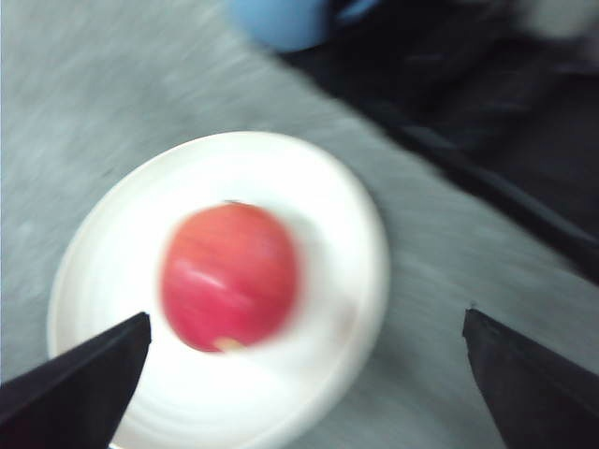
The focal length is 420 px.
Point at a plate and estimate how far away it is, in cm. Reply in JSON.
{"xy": [255, 397], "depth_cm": 23.3}
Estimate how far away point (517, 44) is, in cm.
27.6
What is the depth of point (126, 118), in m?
0.353
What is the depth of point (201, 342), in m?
0.205
